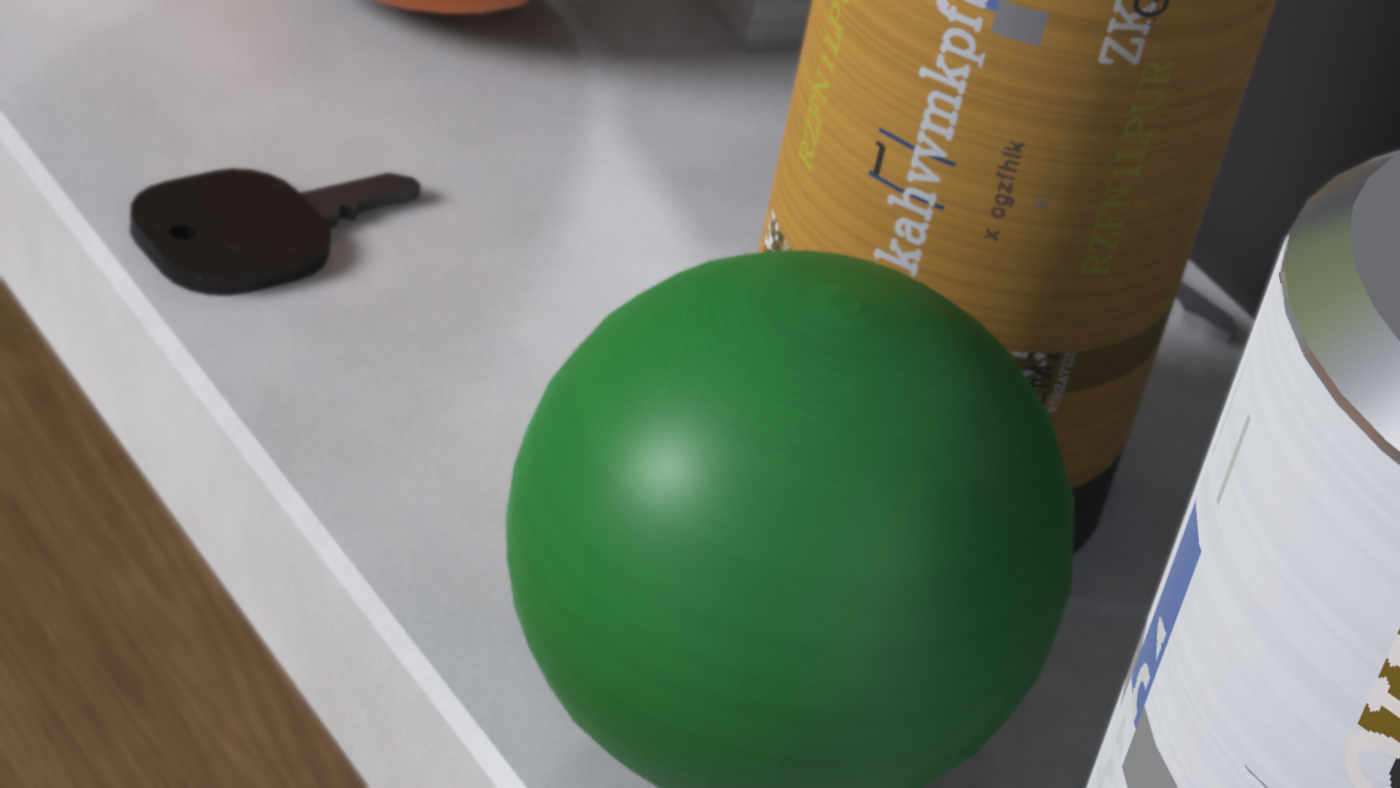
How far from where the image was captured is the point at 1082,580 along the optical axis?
1.176 ft

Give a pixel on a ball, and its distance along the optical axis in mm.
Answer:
(790, 529), 269 mm

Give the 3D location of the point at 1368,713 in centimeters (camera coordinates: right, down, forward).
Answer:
(5.1, 2.4, 19.5)

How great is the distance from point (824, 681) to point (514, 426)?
0.104 m

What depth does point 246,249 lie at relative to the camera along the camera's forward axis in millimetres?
383

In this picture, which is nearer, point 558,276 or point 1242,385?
point 1242,385

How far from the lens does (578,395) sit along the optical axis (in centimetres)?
28.6

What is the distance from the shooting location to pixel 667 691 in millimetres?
277

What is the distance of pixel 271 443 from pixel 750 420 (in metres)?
0.103

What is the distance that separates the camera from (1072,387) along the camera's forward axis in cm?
33.6

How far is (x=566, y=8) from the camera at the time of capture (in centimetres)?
46.6

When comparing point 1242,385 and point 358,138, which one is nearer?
point 1242,385

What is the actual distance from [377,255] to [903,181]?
4.14 inches

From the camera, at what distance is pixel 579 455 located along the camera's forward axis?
281 millimetres

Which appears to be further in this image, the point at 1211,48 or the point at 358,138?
the point at 358,138

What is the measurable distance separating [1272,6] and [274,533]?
14.9 cm

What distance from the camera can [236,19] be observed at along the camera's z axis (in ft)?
1.454

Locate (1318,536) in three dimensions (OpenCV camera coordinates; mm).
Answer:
(47, 11, 195)
